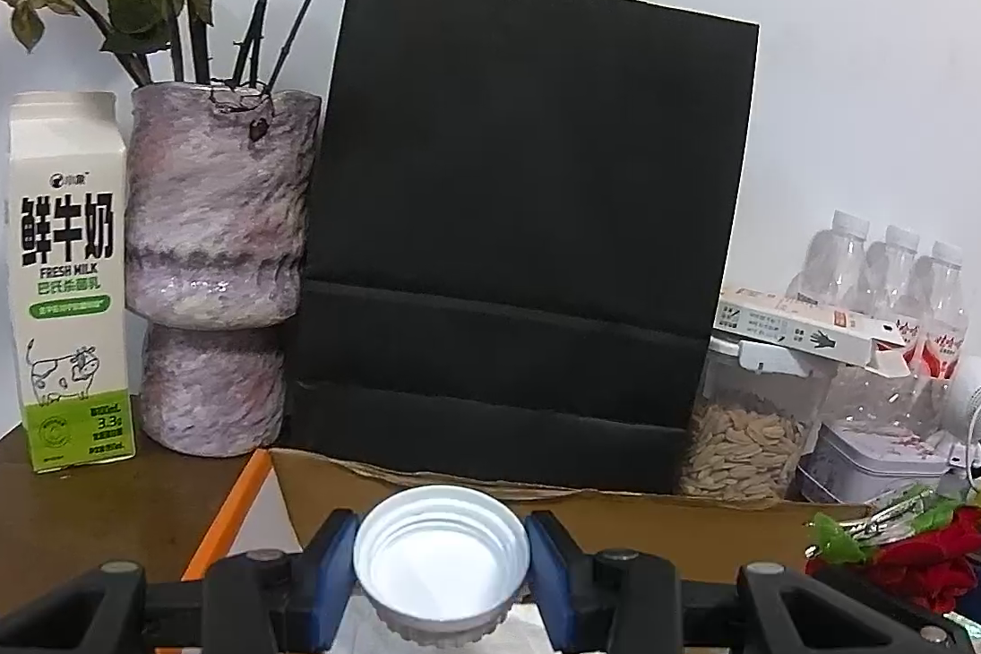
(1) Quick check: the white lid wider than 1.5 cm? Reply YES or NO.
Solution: YES
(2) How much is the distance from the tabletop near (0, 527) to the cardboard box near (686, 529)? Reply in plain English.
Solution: The tabletop and the cardboard box are 37 cm apart.
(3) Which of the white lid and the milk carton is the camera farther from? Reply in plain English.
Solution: Checking the white lid against the milk carton, the farther from the camera turns out to be the milk carton.
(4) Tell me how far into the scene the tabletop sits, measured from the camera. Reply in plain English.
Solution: Looking through the camera, the tabletop is about 31 cm away.
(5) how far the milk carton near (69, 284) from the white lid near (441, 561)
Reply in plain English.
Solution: The straight-line distance between the milk carton and the white lid is 32 cm.
